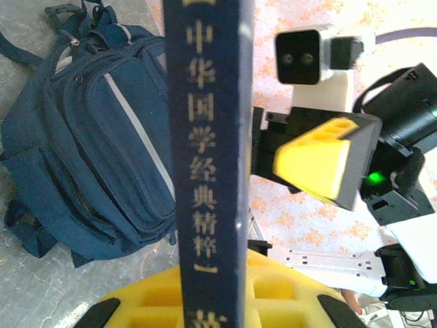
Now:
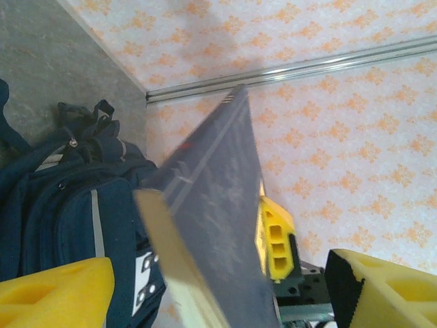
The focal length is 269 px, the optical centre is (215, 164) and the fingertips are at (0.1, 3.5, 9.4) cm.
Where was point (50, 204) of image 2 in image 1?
[77, 96]
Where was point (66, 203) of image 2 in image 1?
[87, 90]
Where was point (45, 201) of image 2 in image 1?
[72, 95]
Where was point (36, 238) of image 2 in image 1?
[80, 124]
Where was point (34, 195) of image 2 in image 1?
[61, 93]
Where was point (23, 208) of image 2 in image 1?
[57, 105]
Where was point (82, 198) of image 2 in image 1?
[99, 83]
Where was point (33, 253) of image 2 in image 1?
[85, 135]
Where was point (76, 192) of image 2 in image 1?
[91, 79]
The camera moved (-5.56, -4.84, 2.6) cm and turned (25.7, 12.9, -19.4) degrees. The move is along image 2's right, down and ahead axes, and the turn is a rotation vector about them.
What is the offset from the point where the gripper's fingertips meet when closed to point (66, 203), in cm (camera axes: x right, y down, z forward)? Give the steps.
Same point in image 1: (87, 90)
Lens distortion: small
With the camera's turn undone = (87, 90) rotated by (-25.7, -12.9, 19.4) degrees = (29, 157)
Shift in y = 157 - 203 = -46 px
Pixels from centre = 157 - 164 = -7 px
Depth = (focal length * move down - pixels from centre * move ahead) / shift = (269 * (-4.84) - (-7) * 2.6) / (-46) = (-1301.96 - (-18.2)) / (-46) = -1283.76 / (-46) = 27.9 cm
Right of the camera = (x - centre x) * depth / focal length = (66 - 215) * 27.9 / 269 = -15.5 cm
Down from the camera = (y - centre y) * depth / focal length = (203 - 164) * 27.9 / 269 = 4.0 cm
From the fingertips = (right, down, depth) - fingertips = (-15.5, 4.0, 27.9) - (0.1, 3.5, 9.4) = (-15.6, 0.5, 18.5) cm
Is that point where the fingertips would close? no
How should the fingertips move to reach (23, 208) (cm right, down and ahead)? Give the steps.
Same point in image 1: (57, 105)
Lens distortion: small
With the camera's turn undone = (57, 105) rotated by (-25.7, -12.9, 19.4) degrees = (-15, 159)
Shift in y = 159 - 208 = -49 px
Pixels from centre = 159 - 164 = -5 px
Depth = (focal length * move down - pixels from centre * move ahead) / shift = (269 * (-4.84) - (-5) * 2.6) / (-49) = (-1301.96 - (-13)) / (-49) = -1288.96 / (-49) = 26.3 cm
Right of the camera ≈ -19.0 cm
Down from the camera ≈ 4.3 cm
From the fingertips = (right, down, depth) - fingertips = (-19.0, 4.3, 26.3) - (0.1, 3.5, 9.4) = (-19.1, 0.8, 16.9) cm
Is that point where the fingertips would close? no
